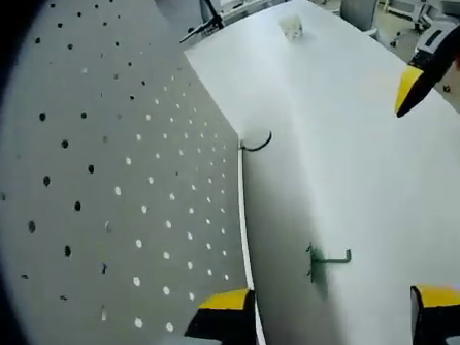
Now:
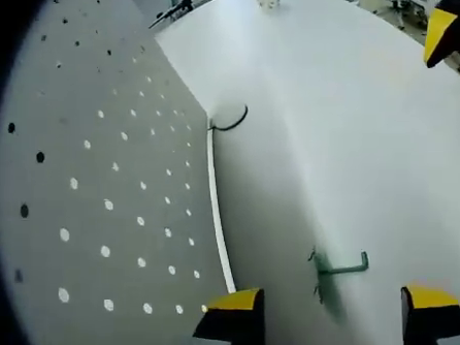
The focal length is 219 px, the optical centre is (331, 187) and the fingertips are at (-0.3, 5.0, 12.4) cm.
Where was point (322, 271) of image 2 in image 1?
[315, 260]
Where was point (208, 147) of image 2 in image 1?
[239, 163]
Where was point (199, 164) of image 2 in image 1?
[231, 177]
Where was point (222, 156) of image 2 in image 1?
[249, 172]
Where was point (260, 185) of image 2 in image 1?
[278, 197]
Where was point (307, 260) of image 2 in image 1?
[305, 251]
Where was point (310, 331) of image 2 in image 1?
[302, 305]
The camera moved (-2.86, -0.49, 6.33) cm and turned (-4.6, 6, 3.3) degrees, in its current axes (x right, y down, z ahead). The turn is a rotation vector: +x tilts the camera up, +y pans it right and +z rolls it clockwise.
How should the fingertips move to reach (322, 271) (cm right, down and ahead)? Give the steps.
Match in image 1: (315, 260)
Lens distortion: small
Corrected for the turn = (315, 260) rotated by (4.6, -6, -3.3) degrees = (296, 243)
Shift in y = 243 - 271 = -28 px
Pixels from centre = 243 - 187 = 56 px
Depth = (focal length * move down - pixels from centre * move ahead) / shift = (219 * (-0.49) - 56 * 6.33) / (-28) = (-107.31 - 354.48) / (-28) = -461.79 / (-28) = 16.5 cm
Right of the camera: about -0.7 cm
Down from the camera: about 6.7 cm
From the fingertips = (right, down, depth) - fingertips = (-0.7, 6.7, 16.5) - (-0.3, 5.0, 12.4) = (-0.4, 1.7, 4.1) cm
Between the fingers? no
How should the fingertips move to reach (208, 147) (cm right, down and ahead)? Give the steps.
Match in image 1: (239, 163)
Lens distortion: too large to triangulate
Depth: about 23.4 cm
Right of the camera: about -14.9 cm
Down from the camera: about -5.0 cm
From the fingertips = (right, down, depth) - fingertips = (-14.9, -5.0, 23.4) - (-0.3, 5.0, 12.4) = (-14.6, -10.0, 11.0) cm
Between the fingers? no
